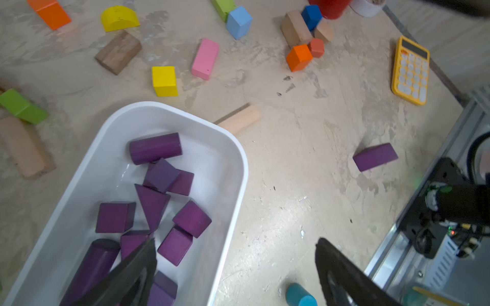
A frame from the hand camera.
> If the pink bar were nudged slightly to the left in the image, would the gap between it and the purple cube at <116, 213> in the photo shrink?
yes
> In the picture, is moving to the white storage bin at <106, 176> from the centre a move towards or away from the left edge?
towards
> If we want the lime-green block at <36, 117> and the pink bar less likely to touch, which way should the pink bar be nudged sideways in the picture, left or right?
right
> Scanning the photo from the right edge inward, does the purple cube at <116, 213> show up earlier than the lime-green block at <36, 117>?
yes
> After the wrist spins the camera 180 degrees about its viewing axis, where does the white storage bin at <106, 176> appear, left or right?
right
